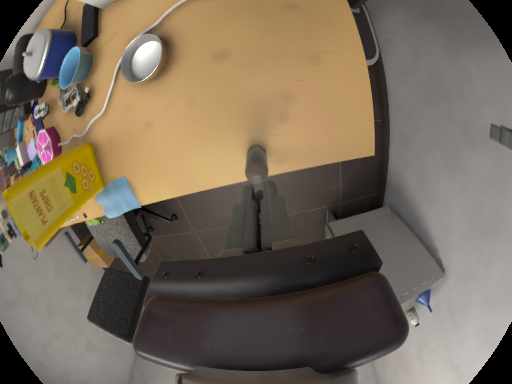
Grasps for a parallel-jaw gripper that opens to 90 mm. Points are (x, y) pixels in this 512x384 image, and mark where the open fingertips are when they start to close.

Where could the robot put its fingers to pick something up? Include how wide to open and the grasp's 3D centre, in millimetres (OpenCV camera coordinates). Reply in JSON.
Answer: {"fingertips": [[155, 61], [173, 65]], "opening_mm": 38, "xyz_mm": [-152, -214, 202]}

